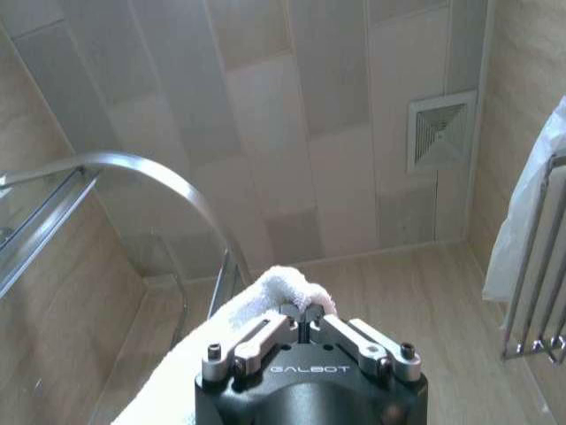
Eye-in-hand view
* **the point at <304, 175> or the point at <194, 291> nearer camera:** The point at <304, 175>
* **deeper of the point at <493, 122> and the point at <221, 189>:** The point at <221, 189>
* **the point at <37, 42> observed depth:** 4.2 feet
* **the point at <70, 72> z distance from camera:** 4.3 feet
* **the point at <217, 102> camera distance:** 4.3 feet
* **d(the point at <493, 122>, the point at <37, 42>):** 6.4 feet
